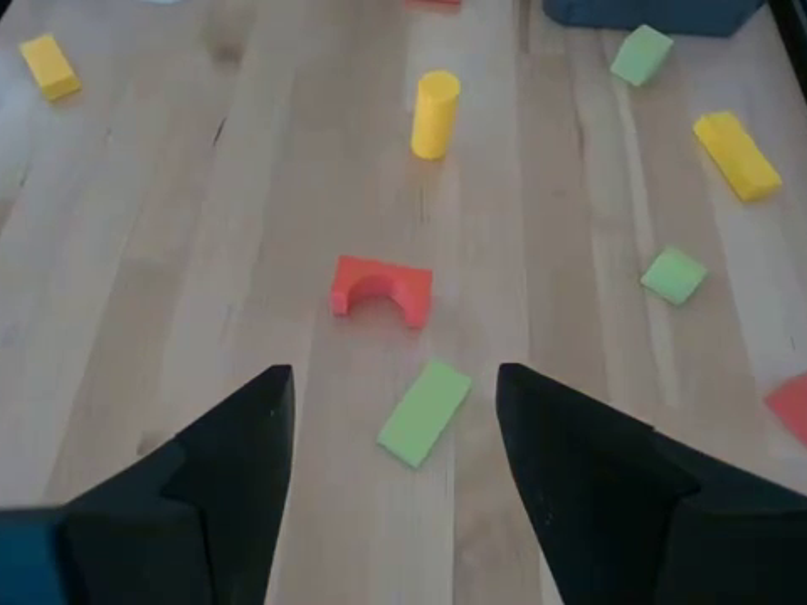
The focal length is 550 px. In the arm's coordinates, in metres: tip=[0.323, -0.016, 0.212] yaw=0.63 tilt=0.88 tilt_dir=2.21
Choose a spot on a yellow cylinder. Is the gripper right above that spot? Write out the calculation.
Yellow cylinder: pixel (436, 115)
Where the gripper would land: (368, 532)
Gap right in the image ~ 0.050 m
Gap up in the image ~ 0.268 m
Image right, in the arm's axes = (cos(yaw), sin(yaw)) = (cos(0.63), sin(0.63)) = (0.808, 0.589)
Image up, in the arm's axes = (-sin(yaw), cos(yaw)) = (-0.589, 0.808)
Move = gap right * image right + gap up * image up = 0.050 * (0.808, 0.589) + 0.268 * (-0.589, 0.808) = (-0.117, 0.246) m
Target = tip + move = (0.323, -0.016) + (-0.117, 0.246) = (0.206, 0.230) m
Length of the move = sqrt((-0.117)**2 + 0.246**2) = 0.272 m
Lined up (within 0.02 m)? 0.272 >= 0.02, so no
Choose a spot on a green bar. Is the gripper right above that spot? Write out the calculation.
Green bar: pixel (422, 412)
Where the gripper would land: (368, 532)
Gap right in the image ~ 0.032 m
Gap up in the image ~ 0.064 m
Image right, in the arm's axes = (cos(yaw), sin(yaw)) = (cos(0.63), sin(0.63)) = (0.808, 0.589)
Image up, in the arm's axes = (-sin(yaw), cos(yaw)) = (-0.589, 0.808)
Move = gap right * image right + gap up * image up = 0.032 * (0.808, 0.589) + 0.064 * (-0.589, 0.808) = (-0.012, 0.071) m
Target = tip + move = (0.323, -0.016) + (-0.012, 0.071) = (0.311, 0.055) m
Length of the move = sqrt((-0.012)**2 + 0.071**2) = 0.072 m
Lined up (within 0.02 m)? 0.072 >= 0.02, so no
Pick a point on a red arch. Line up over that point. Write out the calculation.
Red arch: pixel (379, 288)
Where the gripper would land: (368, 532)
Gap right in the image ~ 0.008 m
Gap up in the image ~ 0.147 m
Image right, in the arm's axes = (cos(yaw), sin(yaw)) = (cos(0.63), sin(0.63)) = (0.808, 0.589)
Image up, in the arm's axes = (-sin(yaw), cos(yaw)) = (-0.589, 0.808)
Move = gap right * image right + gap up * image up = 0.008 * (0.808, 0.589) + 0.147 * (-0.589, 0.808) = (-0.080, 0.123) m
Target = tip + move = (0.323, -0.016) + (-0.080, 0.123) = (0.243, 0.107) m
Length of the move = sqrt((-0.080)**2 + 0.123**2) = 0.147 m
Lined up already (within 0.02 m)? 0.147 >= 0.02, so no
